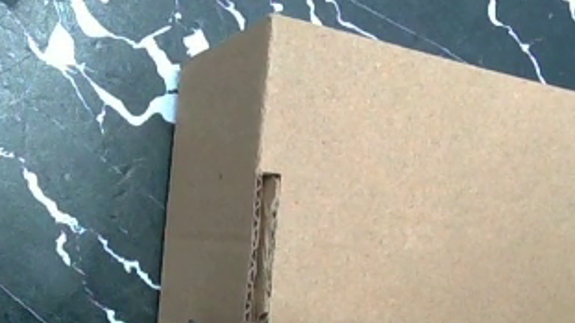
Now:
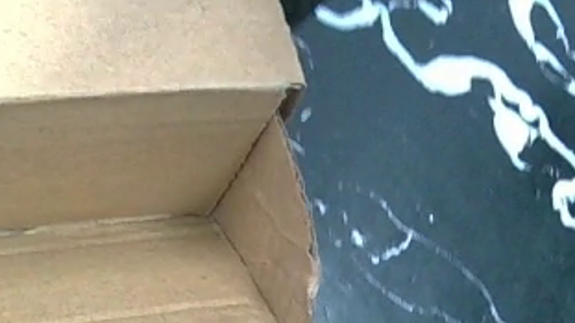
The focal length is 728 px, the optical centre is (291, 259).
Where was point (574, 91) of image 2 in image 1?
out of view
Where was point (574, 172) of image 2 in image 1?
out of view
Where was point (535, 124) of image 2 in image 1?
out of view
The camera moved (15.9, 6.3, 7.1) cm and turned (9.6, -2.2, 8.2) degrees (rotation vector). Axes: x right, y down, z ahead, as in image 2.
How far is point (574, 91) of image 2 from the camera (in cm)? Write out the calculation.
In image 1: out of view, so can't triangulate
Depth by eye: about 24.3 cm
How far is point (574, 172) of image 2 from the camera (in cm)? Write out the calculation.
In image 1: out of view, so can't triangulate
Depth by eye: about 23.6 cm
